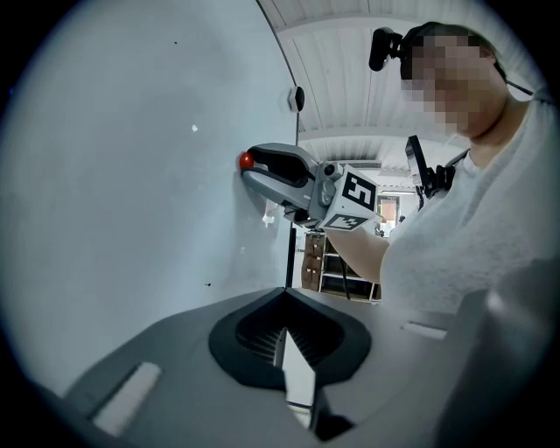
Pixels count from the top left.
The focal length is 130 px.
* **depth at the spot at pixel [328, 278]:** 6 feet
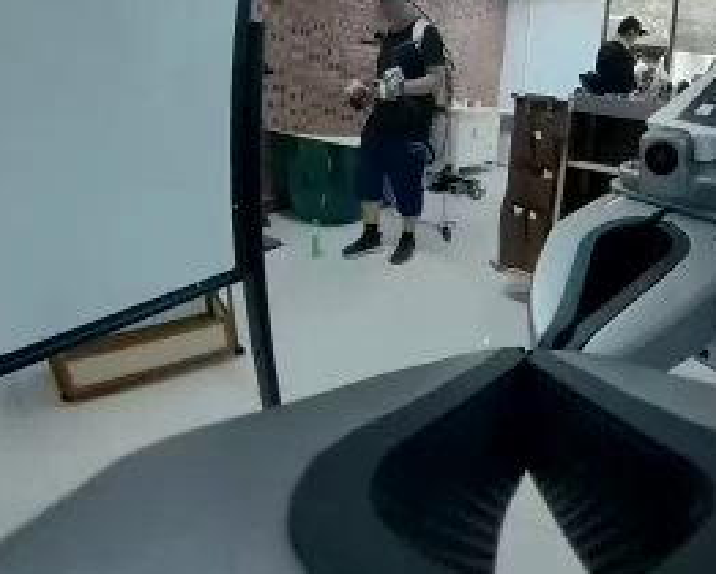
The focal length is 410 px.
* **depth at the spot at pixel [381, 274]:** 8 feet
